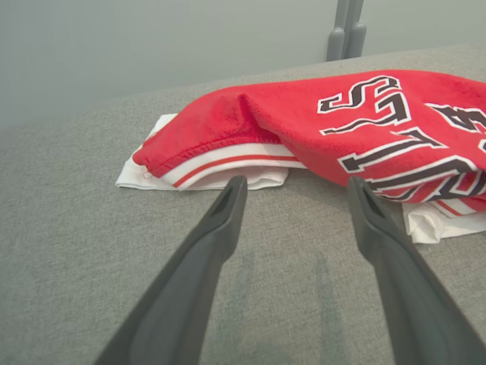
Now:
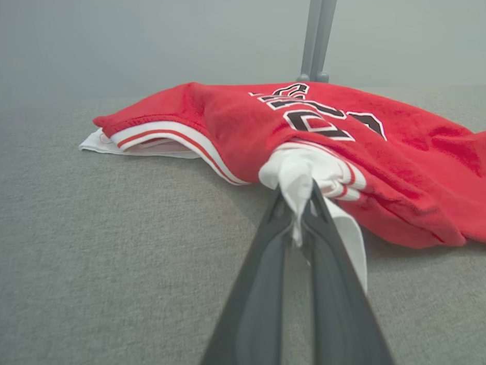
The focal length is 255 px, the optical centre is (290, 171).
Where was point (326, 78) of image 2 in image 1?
[363, 29]
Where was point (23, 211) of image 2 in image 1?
[72, 284]
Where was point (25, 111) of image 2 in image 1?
[39, 132]
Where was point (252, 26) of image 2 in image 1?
out of view
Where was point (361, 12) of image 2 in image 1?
out of view
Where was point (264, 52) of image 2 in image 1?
[291, 5]
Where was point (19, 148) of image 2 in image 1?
[44, 189]
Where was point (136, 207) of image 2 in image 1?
hidden
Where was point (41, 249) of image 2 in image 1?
[108, 340]
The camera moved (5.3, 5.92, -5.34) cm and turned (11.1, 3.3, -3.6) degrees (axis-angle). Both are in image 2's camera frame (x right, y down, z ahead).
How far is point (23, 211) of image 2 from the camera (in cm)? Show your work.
In image 1: (72, 284)
Lens distortion: too large to triangulate
Depth by eye: about 18.3 cm
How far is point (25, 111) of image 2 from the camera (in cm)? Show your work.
In image 1: (39, 132)
Lens distortion: too large to triangulate
Depth by eye: about 27.2 cm
